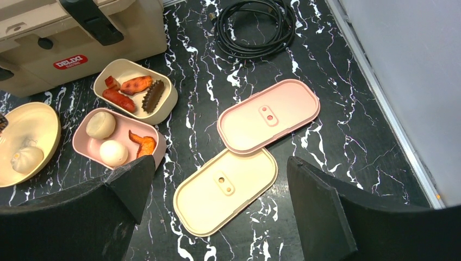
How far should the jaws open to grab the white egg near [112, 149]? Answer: Approximately 5.4 cm
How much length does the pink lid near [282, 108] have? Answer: Approximately 18.6 cm
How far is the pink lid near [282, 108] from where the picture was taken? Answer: Approximately 43.3 cm
